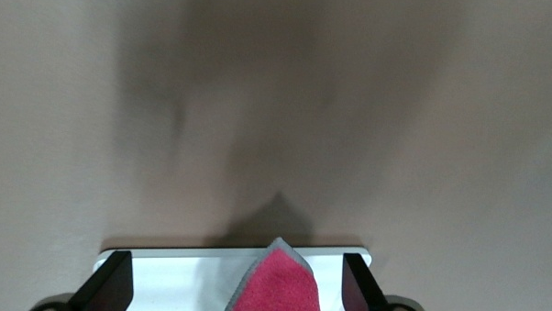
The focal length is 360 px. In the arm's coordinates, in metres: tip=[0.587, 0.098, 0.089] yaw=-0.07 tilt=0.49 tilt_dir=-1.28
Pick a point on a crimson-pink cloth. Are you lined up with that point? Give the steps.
Crimson-pink cloth: at (281, 308)
Spot straight below the gripper: (219, 145)
Offset right in the picture ≈ 0.026 m
Offset up in the picture ≈ -0.089 m
Picture right, in the arm's axes = (cos(yaw), sin(yaw)) = (cos(-0.07), sin(-0.07)) = (0.998, -0.070)
Picture up, in the arm's axes = (-sin(yaw), cos(yaw)) = (0.070, 0.998)
Move = offset right × picture right + offset up × picture up = 0.026 × (0.998, -0.070) + (-0.089) × (0.070, 0.998) = (0.020, -0.091) m
Target = tip + move = (0.587, 0.098) + (0.020, -0.091) = (0.607, 0.007) m
Distance to move = √(0.020² + (-0.091)²) = 0.093 m
Lined up (within 0.02 m)? 0.093 ≥ 0.02, so no
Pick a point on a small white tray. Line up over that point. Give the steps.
Small white tray: at (167, 295)
Spot straight below the gripper: (219, 145)
Offset right in the picture ≈ -0.058 m
Offset up in the picture ≈ -0.144 m
Picture right, in the arm's axes = (cos(yaw), sin(yaw)) = (cos(-0.07), sin(-0.07)) = (0.998, -0.070)
Picture up, in the arm's axes = (-sin(yaw), cos(yaw)) = (0.070, 0.998)
Move = offset right × picture right + offset up × picture up = -0.058 × (0.998, -0.070) + (-0.144) × (0.070, 0.998) = (-0.068, -0.140) m
Target = tip + move = (0.587, 0.098) + (-0.068, -0.140) = (0.519, -0.042) m
Distance to move = √((-0.068)² + (-0.140)²) = 0.156 m
Lined up already (within 0.02 m)? 0.156 ≥ 0.02, so no
